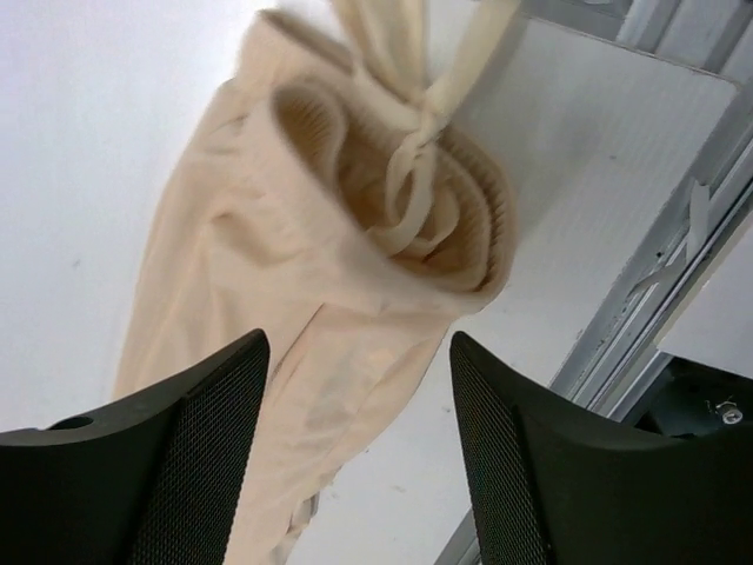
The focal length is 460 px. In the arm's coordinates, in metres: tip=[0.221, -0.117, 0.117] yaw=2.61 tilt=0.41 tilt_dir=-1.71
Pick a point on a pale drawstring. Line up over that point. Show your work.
Pale drawstring: at (374, 24)
Where the gripper would land: (385, 263)
Error right in the picture ≈ -0.013 m
Error up in the picture ≈ 0.092 m
Picture right, in the arm's axes = (cos(yaw), sin(yaw)) = (cos(2.61), sin(2.61)) = (-0.862, 0.507)
Picture up, in the arm's axes = (-sin(yaw), cos(yaw)) = (-0.507, -0.862)
Move = error right × picture right + error up × picture up = -0.013 × (-0.862, 0.507) + 0.092 × (-0.507, -0.862) = (-0.035, -0.086) m
Goal = tip + move = (0.221, -0.117) + (-0.035, -0.086) = (0.186, -0.203) m
Distance to move = √((-0.035)² + (-0.086)²) = 0.093 m
Lined up before the move (within 0.02 m)? 0.093 ≥ 0.02, so no
